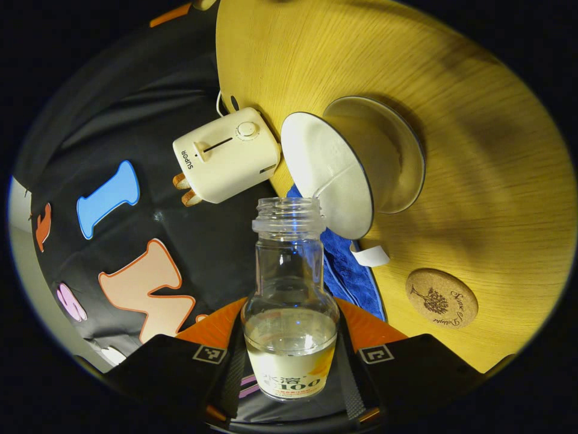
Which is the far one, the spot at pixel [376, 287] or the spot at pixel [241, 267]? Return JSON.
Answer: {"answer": "spot at pixel [241, 267]"}
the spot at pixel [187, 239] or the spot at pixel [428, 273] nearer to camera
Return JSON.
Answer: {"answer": "spot at pixel [428, 273]"}
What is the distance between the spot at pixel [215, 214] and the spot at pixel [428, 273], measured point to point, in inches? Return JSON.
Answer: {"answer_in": 17.3}
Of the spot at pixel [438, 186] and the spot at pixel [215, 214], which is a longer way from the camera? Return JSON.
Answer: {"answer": "spot at pixel [215, 214]"}
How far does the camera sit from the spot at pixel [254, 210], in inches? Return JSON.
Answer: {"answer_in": 18.6}
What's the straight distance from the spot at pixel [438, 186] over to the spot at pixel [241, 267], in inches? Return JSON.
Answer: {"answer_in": 17.1}
